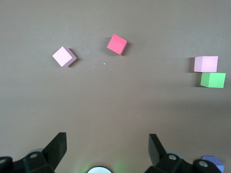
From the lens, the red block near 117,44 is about 55.4cm away.
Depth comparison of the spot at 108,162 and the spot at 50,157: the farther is the spot at 108,162.
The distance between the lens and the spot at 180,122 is 65.9cm.
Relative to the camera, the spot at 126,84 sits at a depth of 64.1cm.
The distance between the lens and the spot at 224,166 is 64.1cm.
